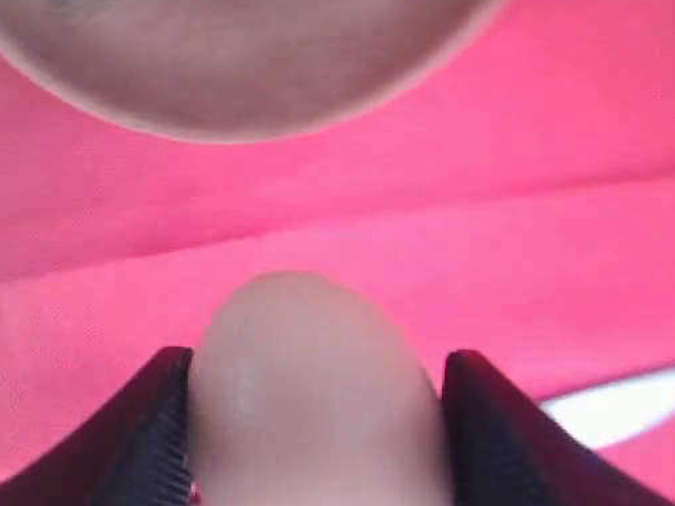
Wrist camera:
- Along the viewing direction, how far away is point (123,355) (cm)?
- 18.6 cm
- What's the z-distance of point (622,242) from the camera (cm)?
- 17.7 cm
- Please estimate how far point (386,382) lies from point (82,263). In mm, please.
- 110 mm
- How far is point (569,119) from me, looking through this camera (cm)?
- 16.7 cm
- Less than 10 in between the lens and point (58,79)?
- yes
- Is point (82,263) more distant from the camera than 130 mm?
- yes
